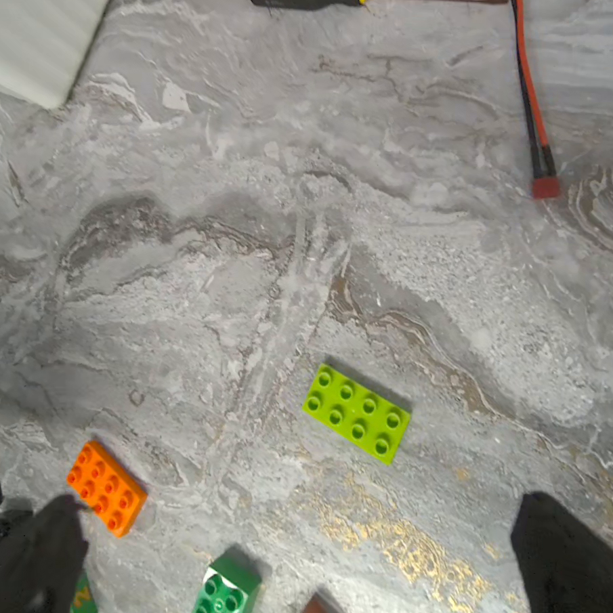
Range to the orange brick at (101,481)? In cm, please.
Roughly 34.0 centimetres

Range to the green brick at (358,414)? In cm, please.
Roughly 28.6 centimetres

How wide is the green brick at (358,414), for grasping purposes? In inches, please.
Roughly 1.3 inches

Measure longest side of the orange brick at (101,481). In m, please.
Roughly 0.064 metres

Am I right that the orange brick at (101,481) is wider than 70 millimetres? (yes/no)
No

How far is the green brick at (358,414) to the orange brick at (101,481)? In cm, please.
Roughly 20.3 centimetres

